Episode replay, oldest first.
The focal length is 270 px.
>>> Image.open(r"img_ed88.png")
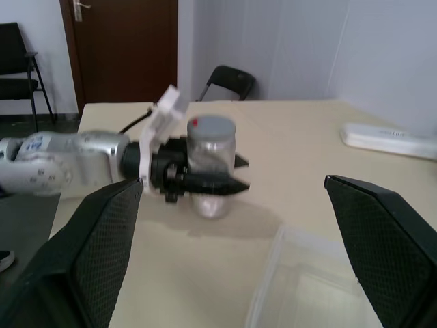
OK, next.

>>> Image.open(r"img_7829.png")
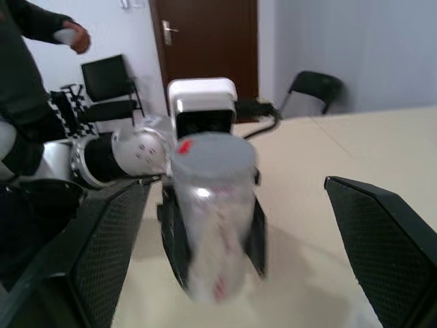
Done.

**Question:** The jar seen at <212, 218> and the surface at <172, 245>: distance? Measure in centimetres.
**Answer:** 3.6 centimeters

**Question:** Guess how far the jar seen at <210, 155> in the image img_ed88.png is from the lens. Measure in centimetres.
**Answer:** 28.0 centimeters

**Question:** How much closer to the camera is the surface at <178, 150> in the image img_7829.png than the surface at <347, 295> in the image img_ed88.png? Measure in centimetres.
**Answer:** 9.6 centimeters

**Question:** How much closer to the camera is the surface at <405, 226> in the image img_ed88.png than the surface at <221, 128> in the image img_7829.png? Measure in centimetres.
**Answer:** 13.9 centimeters

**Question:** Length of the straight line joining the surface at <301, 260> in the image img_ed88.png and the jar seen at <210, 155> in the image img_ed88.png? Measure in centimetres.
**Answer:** 14.8 centimeters

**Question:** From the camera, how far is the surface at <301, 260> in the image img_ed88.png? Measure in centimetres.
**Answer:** 28.7 centimeters

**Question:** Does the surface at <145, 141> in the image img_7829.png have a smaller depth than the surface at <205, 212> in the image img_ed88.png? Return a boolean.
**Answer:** True

